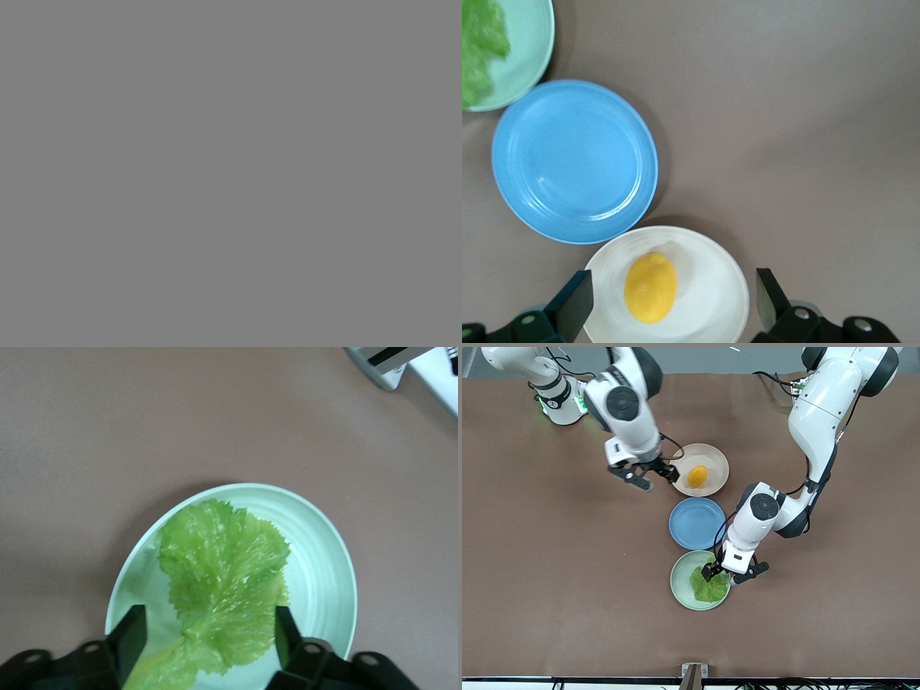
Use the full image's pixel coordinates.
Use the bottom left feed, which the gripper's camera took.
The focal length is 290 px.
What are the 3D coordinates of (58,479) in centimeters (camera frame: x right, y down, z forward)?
(-10.9, -2.6, 18.3)

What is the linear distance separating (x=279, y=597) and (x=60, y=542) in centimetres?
15.9

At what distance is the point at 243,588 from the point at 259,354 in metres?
0.188

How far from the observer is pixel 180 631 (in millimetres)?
198

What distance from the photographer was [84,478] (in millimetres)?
189

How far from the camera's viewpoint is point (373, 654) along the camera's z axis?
10.8 centimetres

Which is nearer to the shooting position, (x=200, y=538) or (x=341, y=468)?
(x=200, y=538)

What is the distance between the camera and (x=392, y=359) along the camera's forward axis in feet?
0.837

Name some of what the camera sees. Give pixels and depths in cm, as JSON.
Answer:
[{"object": "leaf", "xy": [223, 576], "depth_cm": 19.9}, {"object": "plate", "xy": [322, 576], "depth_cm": 24.2}]

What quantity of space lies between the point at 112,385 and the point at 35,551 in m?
0.121

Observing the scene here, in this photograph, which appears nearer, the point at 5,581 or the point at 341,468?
the point at 5,581

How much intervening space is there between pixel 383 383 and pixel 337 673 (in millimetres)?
280

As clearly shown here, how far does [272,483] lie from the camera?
241mm

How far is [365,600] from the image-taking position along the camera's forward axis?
27.9 centimetres

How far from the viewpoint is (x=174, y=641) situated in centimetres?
18.8

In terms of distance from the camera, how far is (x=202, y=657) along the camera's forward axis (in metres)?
0.195

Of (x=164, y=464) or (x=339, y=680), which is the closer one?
(x=339, y=680)

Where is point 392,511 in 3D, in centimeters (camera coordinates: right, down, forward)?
(16.7, -0.7, 29.1)
